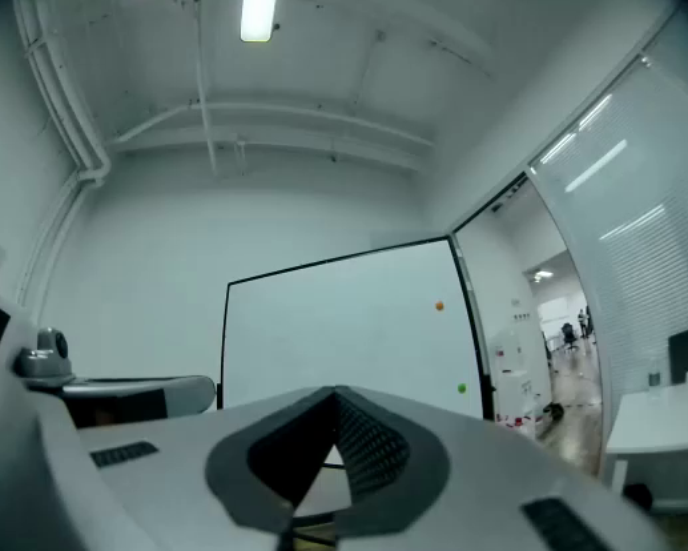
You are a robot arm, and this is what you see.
Tell me which of the surface at (405, 238) and the surface at (379, 314) is more distant from the lens.

the surface at (405, 238)

Tell me the distance between the camera and the red magnet at (439, 305). (Unit: feet) Don't use digits.

two feet

How far back from the lens is the green magnet at (462, 390)? (Unit: feet) Don't use digits.

two feet

Report the depth value at the surface at (334, 206). (Unit: feet) Don't use digits.

six feet

The surface at (232, 242) is it farther from camera than the surface at (221, 334)?

yes

How far away does the surface at (217, 266) sit from the point where this was shot? (Unit: feet) Don't use digits.

five feet

How far apart are the red magnet at (439, 305) and the green magnet at (462, 390) in real space, point to point? (Unit: feet) Don't use digits.

one foot

